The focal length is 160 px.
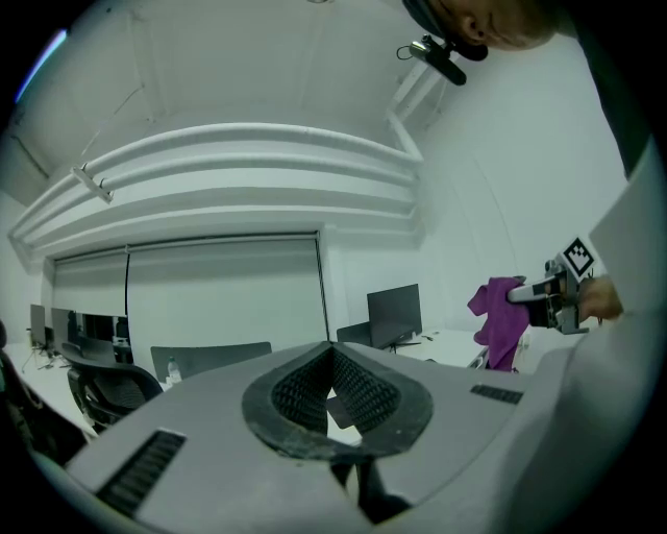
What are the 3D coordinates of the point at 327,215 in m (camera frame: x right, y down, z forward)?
(-0.029, -0.395, 1.212)

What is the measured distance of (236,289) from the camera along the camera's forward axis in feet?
3.506

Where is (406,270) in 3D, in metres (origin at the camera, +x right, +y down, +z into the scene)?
(0.710, 0.053, 1.390)

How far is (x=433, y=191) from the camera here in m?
1.346

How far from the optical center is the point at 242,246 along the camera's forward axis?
114.9cm

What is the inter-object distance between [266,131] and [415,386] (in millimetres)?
939

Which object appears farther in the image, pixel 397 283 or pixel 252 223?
pixel 397 283

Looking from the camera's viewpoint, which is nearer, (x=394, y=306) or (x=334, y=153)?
(x=394, y=306)

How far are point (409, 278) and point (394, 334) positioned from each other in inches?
23.74

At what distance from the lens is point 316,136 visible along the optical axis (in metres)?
0.665

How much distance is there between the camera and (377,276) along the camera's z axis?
1261 millimetres

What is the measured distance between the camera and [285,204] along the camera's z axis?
1132 millimetres

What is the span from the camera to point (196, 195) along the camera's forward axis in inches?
33.40

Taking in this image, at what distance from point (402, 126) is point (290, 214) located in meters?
1.261

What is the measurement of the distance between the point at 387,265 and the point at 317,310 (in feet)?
2.314

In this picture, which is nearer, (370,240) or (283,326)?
(283,326)

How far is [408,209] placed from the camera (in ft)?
5.059
